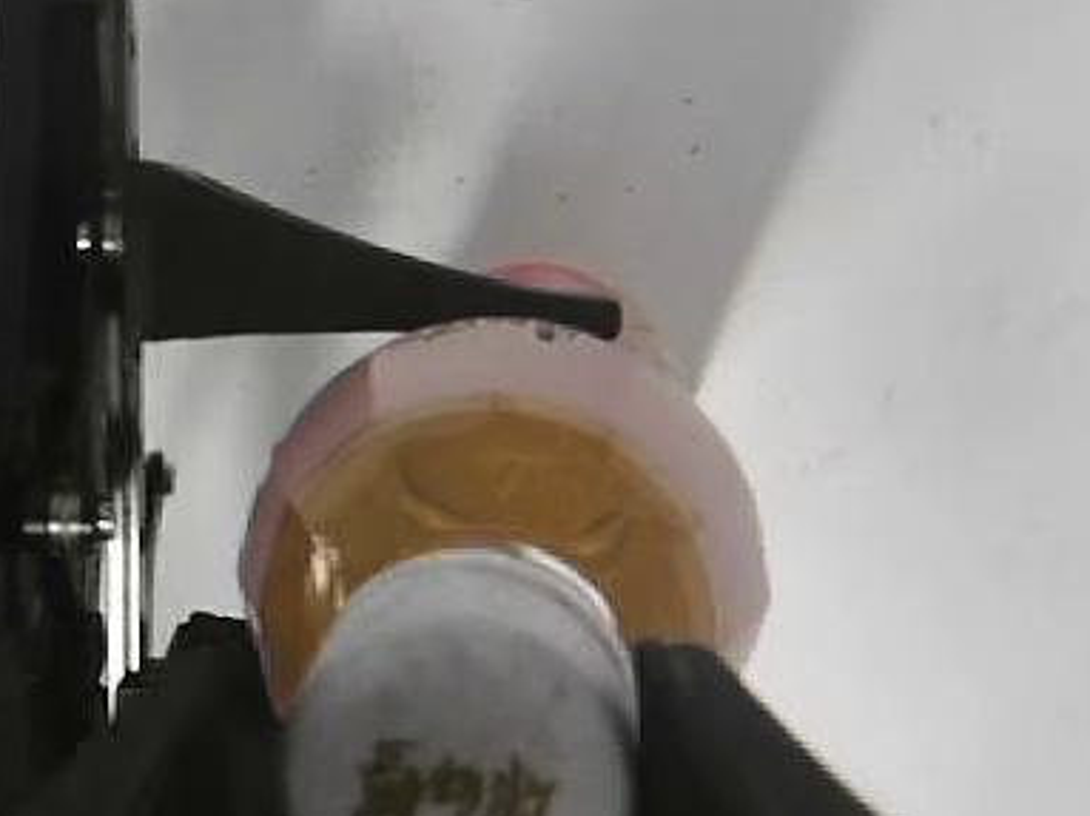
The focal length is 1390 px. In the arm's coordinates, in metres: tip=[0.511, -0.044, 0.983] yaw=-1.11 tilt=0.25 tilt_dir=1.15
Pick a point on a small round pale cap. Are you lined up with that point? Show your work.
Small round pale cap: pixel (465, 746)
Spot straight below the gripper: (434, 755)
Offset right in the image ~ 0.004 m
Offset up in the image ~ 0.005 m
Image right, in the arm's axes = (cos(yaw), sin(yaw)) = (cos(-1.11), sin(-1.11)) = (0.445, -0.896)
Image up, in the arm's axes = (-sin(yaw), cos(yaw)) = (0.896, 0.445)
Move = offset right * image right + offset up * image up = 0.004 * (0.445, -0.896) + 0.005 * (0.896, 0.445) = (0.006, -0.001) m
Goal = tip + move = (0.511, -0.044) + (0.006, -0.001) = (0.517, -0.045) m
Distance to move = sqrt(0.006**2 + (-0.001)**2) = 0.006 m
Lined up (within 0.02 m)? 0.006 < 0.02, so yes
